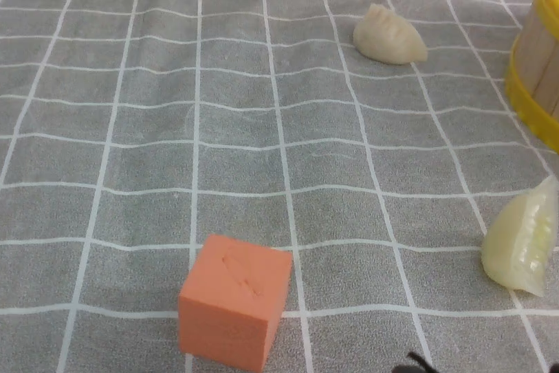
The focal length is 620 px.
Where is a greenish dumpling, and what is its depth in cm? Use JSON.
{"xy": [522, 248], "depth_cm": 27.5}
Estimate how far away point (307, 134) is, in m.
0.353
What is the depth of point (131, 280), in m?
0.267
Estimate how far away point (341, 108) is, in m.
0.376
